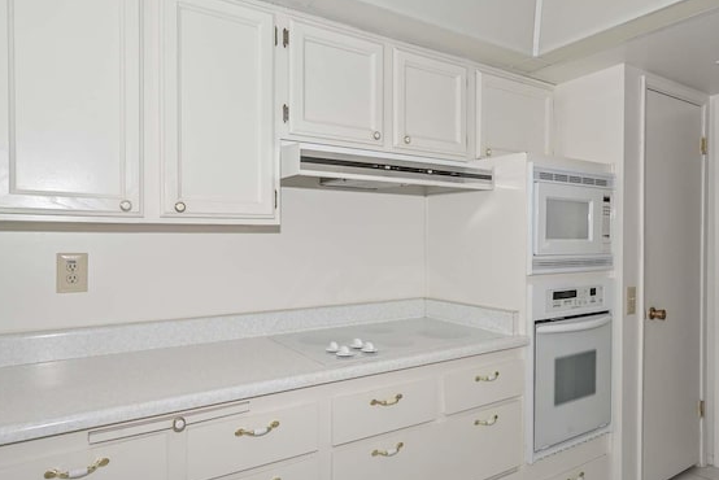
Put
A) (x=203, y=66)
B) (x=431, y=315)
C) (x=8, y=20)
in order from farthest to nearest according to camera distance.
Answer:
(x=431, y=315) → (x=203, y=66) → (x=8, y=20)

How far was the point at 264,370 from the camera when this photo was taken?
161 centimetres

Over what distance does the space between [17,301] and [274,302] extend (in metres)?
0.93

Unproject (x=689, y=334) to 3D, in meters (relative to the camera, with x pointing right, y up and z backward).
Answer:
(1.91, -0.54, -2.75)

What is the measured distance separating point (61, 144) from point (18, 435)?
0.83m

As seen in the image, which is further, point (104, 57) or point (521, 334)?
point (521, 334)

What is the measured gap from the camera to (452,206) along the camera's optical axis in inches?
97.4

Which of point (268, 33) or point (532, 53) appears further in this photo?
point (532, 53)

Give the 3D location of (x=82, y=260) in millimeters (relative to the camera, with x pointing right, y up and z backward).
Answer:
(-1010, -74, -1822)

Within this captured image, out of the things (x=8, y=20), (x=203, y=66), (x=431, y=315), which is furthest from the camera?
(x=431, y=315)

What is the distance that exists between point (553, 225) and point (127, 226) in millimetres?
1761

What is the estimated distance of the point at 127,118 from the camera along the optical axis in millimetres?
1608

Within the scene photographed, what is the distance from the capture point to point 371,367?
1.70m

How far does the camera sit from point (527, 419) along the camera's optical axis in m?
2.11

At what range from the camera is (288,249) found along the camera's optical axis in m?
2.24

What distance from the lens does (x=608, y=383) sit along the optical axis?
2355 mm

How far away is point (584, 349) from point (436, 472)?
0.94 m

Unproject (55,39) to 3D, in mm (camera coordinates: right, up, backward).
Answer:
(-908, 599, -1498)

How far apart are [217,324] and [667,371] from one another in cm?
237

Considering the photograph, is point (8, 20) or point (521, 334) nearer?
point (8, 20)

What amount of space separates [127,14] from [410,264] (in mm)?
1681

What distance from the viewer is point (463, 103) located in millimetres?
2325

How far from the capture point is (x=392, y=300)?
2.55 metres
